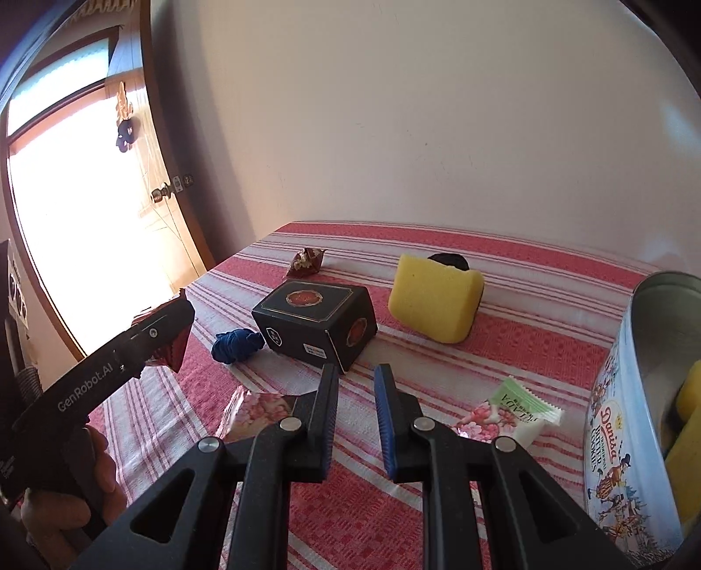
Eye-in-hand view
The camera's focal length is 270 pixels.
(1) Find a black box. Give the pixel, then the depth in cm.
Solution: (316, 322), 20.5 centimetres
